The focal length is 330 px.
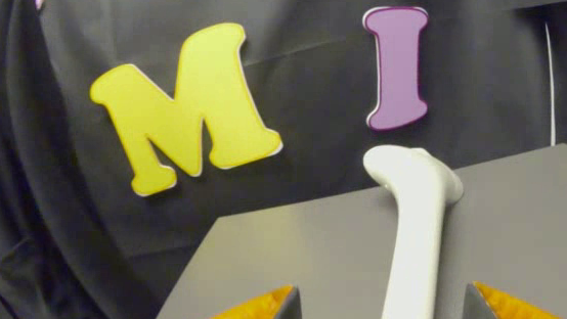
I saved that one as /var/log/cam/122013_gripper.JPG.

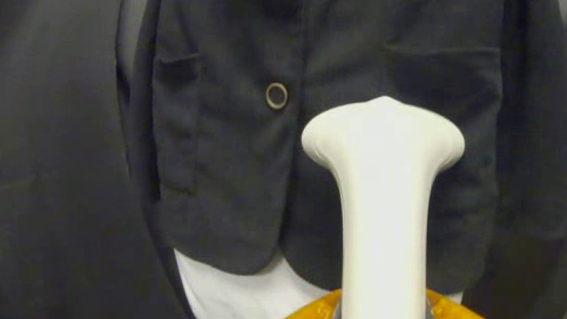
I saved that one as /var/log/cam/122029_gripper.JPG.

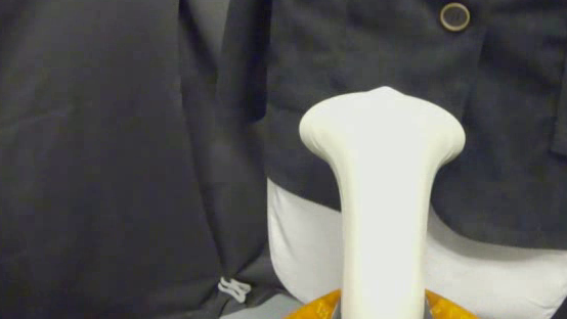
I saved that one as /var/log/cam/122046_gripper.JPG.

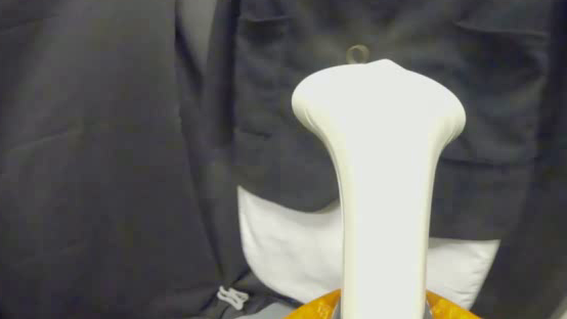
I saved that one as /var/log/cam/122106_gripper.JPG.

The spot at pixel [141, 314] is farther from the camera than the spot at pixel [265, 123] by 0.628 metres.
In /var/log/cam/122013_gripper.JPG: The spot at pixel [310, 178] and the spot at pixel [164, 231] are 0.369 metres apart.
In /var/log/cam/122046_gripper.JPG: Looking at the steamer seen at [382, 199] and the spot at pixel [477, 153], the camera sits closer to the steamer seen at [382, 199].
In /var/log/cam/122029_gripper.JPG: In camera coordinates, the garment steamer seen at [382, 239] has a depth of 0.120 metres.
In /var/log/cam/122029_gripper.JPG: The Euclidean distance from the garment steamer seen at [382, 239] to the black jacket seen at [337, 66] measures 0.180 metres.
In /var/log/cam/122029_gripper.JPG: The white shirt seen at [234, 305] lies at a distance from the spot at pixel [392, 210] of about 0.269 metres.
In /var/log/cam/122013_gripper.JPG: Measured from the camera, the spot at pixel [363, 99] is 0.641 metres away.
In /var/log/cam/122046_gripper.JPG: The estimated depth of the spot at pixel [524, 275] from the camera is 0.201 metres.
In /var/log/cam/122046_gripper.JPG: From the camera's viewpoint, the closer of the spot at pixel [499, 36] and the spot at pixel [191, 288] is the spot at pixel [499, 36].
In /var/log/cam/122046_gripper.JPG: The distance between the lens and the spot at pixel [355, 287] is 0.117 metres.
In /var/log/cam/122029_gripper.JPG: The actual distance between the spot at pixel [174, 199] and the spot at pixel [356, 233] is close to 0.248 metres.
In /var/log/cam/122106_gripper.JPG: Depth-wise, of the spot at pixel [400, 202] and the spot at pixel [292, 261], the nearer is the spot at pixel [400, 202].
